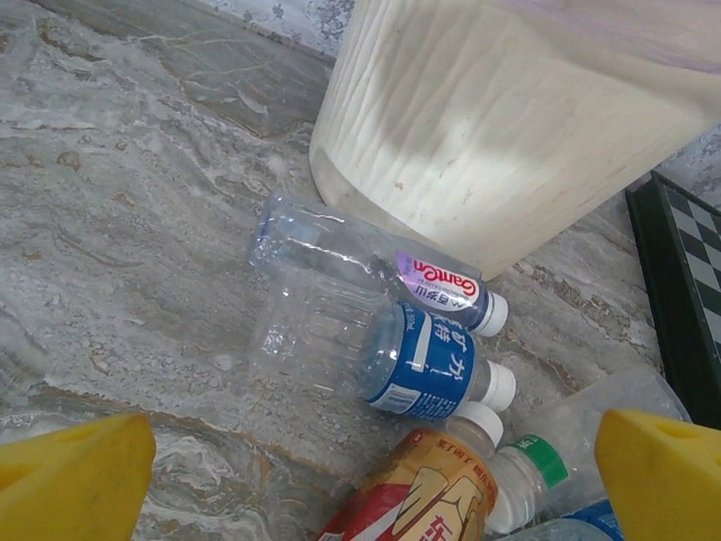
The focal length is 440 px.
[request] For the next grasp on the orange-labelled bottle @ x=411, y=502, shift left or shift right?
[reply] Right.
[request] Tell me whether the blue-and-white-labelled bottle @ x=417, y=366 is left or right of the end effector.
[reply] Right.
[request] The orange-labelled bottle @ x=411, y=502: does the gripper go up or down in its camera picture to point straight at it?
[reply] Down.
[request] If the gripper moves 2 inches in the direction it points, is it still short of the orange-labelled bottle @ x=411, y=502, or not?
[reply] Yes.
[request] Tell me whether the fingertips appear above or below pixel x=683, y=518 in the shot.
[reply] Above.
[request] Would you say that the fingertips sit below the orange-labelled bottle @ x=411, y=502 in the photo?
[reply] No.
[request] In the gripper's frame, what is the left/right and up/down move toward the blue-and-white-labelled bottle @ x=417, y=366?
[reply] 1.0 inches right, 3.0 inches down.
